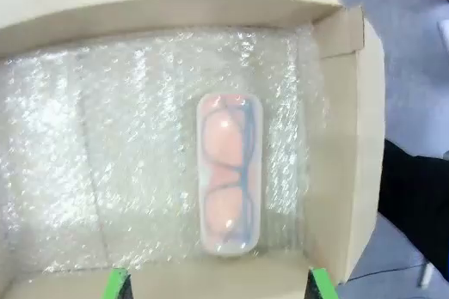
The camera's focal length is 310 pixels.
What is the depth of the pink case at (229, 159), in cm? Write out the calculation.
Physical size ≈ 15.6 cm
Endpoints: (229, 94), (229, 255)
Apparent size = 255 − 94 = 161 px
Distance from the camera = focal length × physical size ÷ apparent size = 310 × 15.6 ÷ 161 = 30.0 cm
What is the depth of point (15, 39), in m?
0.188
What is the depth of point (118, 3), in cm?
17.7
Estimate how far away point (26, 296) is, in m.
0.252
